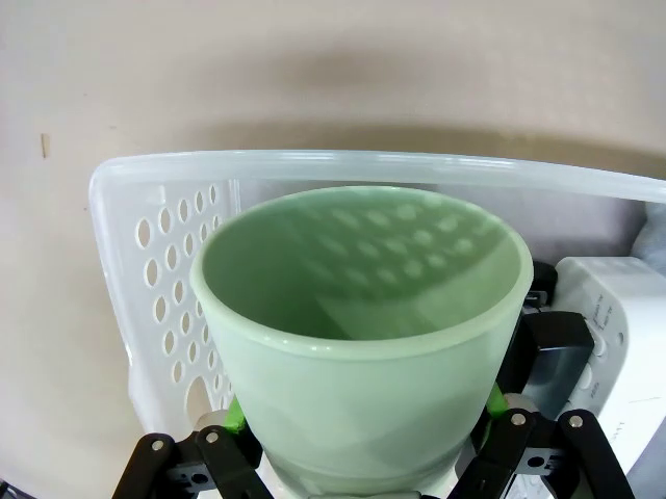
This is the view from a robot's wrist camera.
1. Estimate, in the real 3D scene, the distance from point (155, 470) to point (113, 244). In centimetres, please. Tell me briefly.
About 6.2 centimetres apart.
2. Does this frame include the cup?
Yes.
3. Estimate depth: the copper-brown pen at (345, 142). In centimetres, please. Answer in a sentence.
I can't see the copper-brown pen here.
